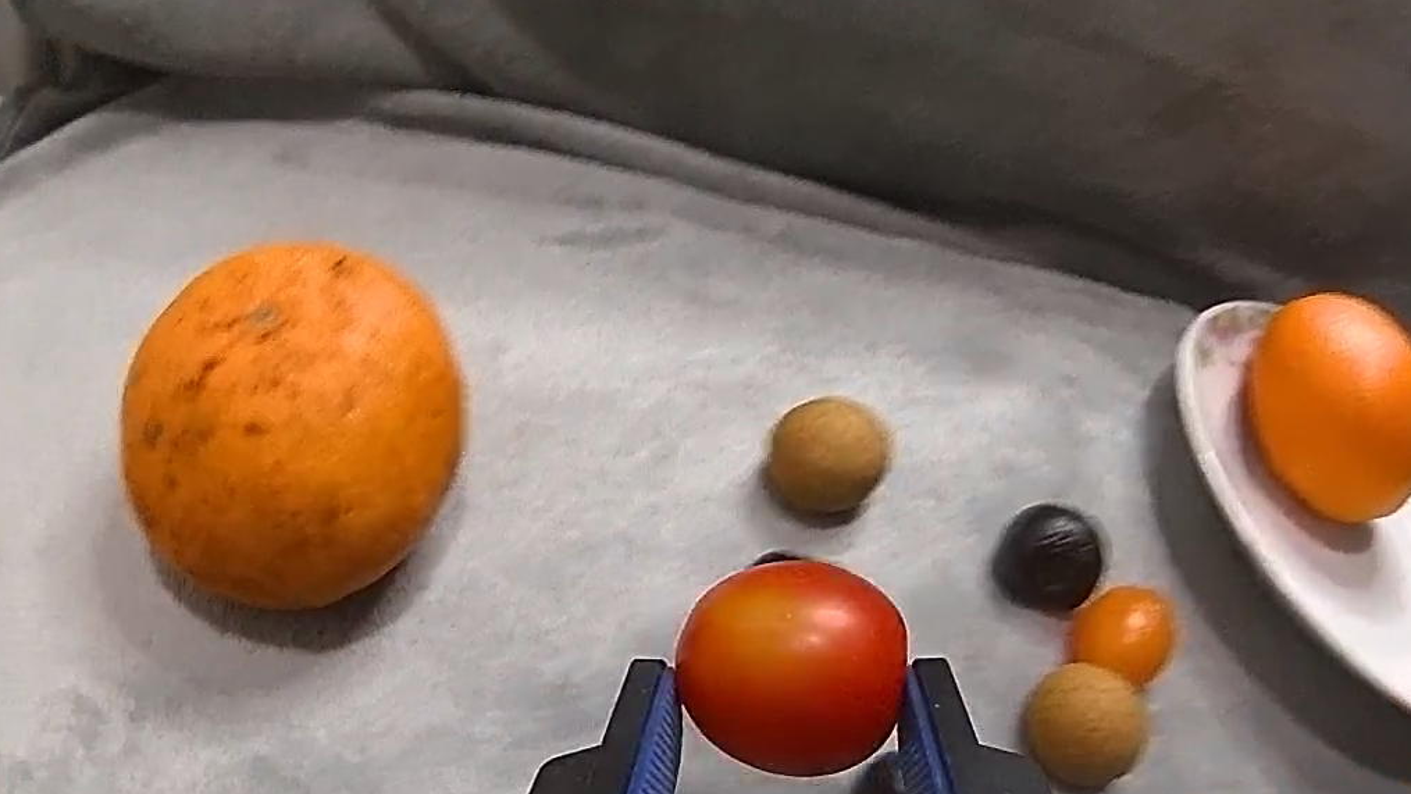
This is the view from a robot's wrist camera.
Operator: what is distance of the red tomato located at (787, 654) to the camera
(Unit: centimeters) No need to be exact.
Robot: 11
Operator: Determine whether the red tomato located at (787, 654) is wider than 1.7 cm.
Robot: yes
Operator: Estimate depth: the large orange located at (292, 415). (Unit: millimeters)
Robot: 123
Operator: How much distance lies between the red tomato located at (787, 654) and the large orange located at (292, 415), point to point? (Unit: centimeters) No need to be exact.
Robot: 9
